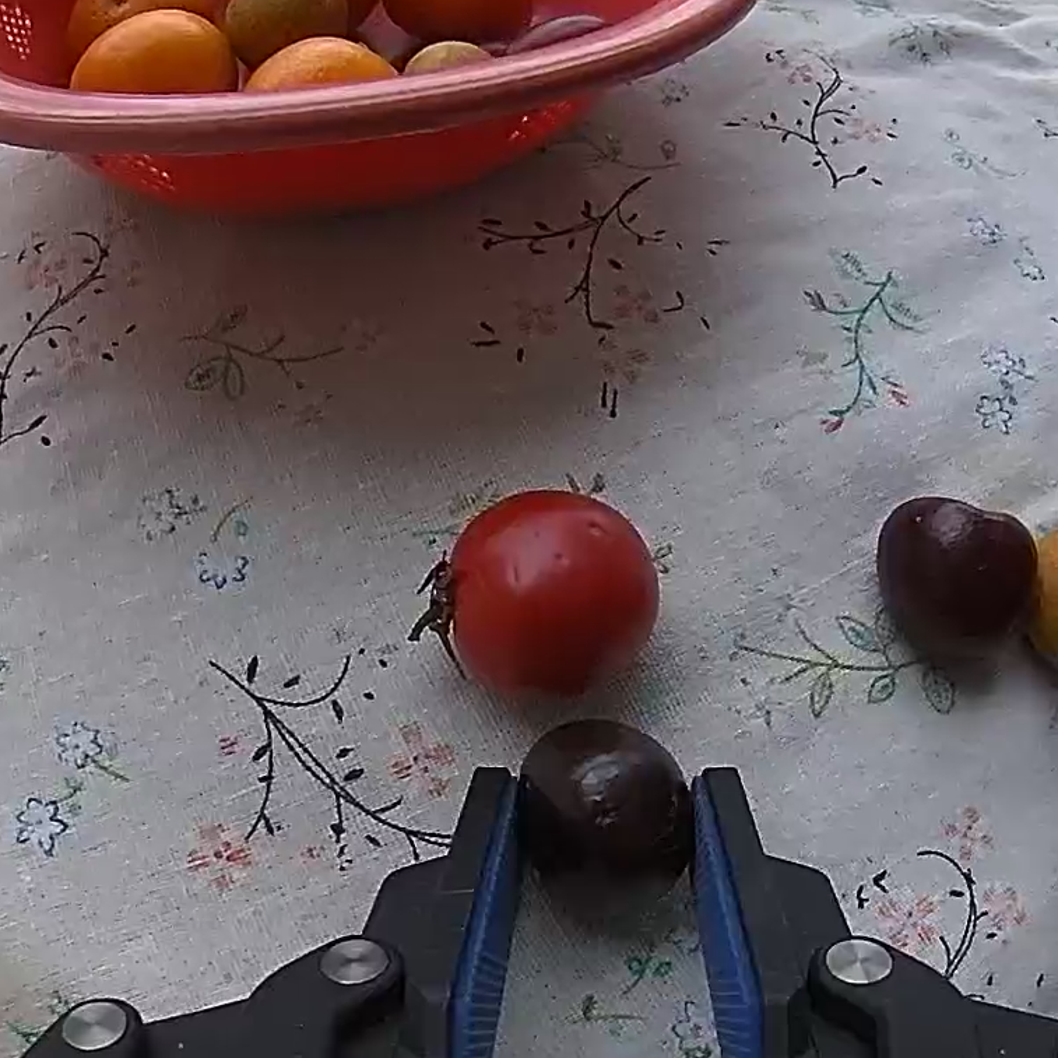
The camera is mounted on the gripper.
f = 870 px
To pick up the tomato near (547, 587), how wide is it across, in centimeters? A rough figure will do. Around 3 centimetres across.
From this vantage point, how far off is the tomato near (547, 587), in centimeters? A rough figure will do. It's about 12 centimetres away.
